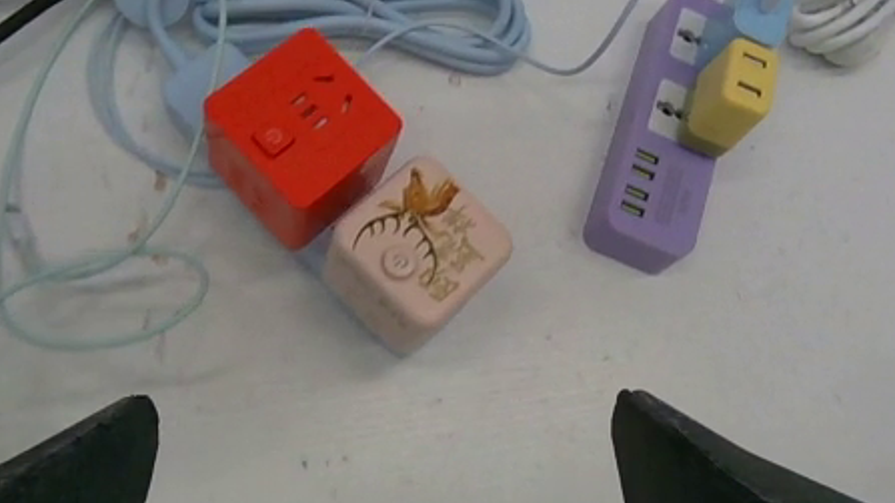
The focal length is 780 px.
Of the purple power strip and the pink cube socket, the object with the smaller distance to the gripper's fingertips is the pink cube socket.
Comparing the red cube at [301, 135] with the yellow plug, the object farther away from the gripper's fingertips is the yellow plug.
